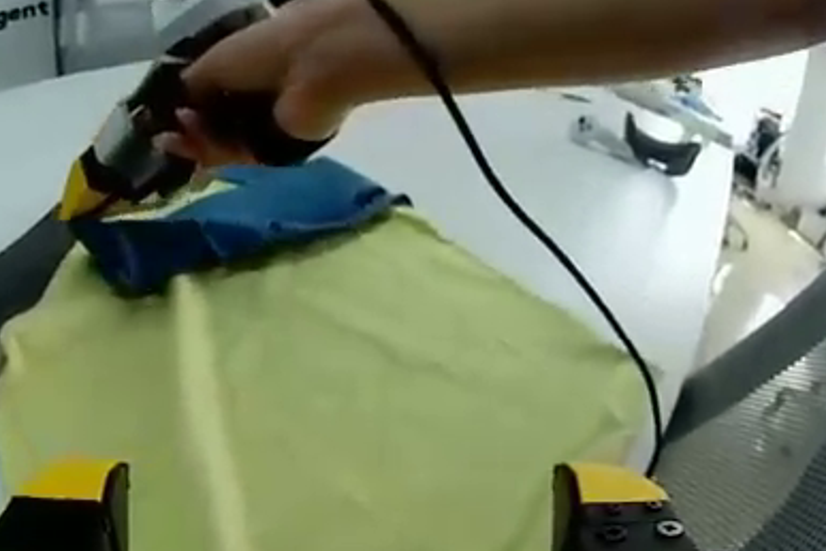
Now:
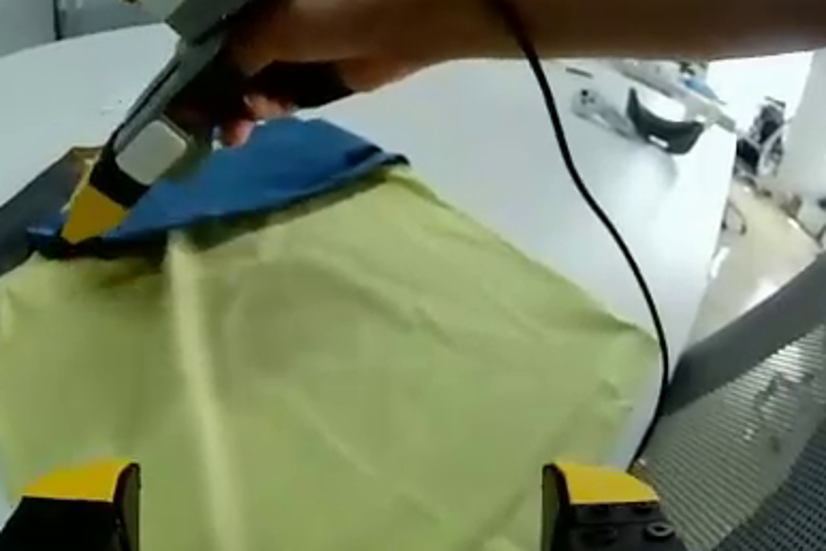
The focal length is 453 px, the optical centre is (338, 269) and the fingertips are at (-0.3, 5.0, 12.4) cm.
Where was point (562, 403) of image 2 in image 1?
[565, 435]
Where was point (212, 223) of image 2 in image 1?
[217, 264]
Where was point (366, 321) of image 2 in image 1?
[371, 359]
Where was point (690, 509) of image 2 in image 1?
[696, 530]
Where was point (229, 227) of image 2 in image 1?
[234, 268]
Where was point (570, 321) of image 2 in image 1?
[573, 353]
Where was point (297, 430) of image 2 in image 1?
[304, 467]
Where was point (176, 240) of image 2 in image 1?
[181, 279]
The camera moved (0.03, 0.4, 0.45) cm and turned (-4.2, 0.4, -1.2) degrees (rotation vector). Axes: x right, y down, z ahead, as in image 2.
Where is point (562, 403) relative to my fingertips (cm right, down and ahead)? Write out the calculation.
Match in image 1: (565, 435)
Lens distortion: too large to triangulate
Estimated depth ≈ 21.2 cm
Right of the camera ≈ 11.9 cm
Down from the camera ≈ 7.2 cm
Offset = (right, down, depth) − fingertips = (11.9, 7.2, 21.2) − (-0.3, 5.0, 12.4) = (12.2, 2.2, 8.8) cm
Is that point where the fingertips would close? no
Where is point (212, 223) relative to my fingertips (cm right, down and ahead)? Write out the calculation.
Match in image 1: (217, 264)
Lens distortion: small
With the camera's turn undone = (217, 264) rotated by (4.2, -0.4, 1.2) degrees = (214, 228)
Disparity in y = 228 − 223 = 5 px, too small to triangulate
Estimated depth ≈ 29.2 cm
Right of the camera ≈ -8.4 cm
Down from the camera ≈ -3.0 cm
Offset = (right, down, depth) − fingertips = (-8.4, -3.0, 29.2) − (-0.3, 5.0, 12.4) = (-8.1, -8.0, 16.8) cm
Is that point where the fingertips would close? no
